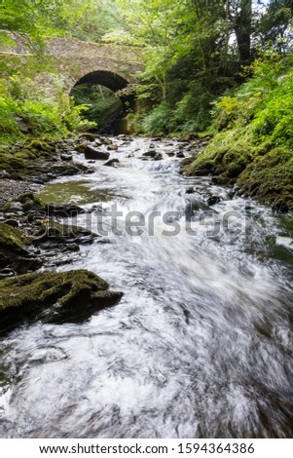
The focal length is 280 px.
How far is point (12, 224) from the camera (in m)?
3.666
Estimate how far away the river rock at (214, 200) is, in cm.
524.6
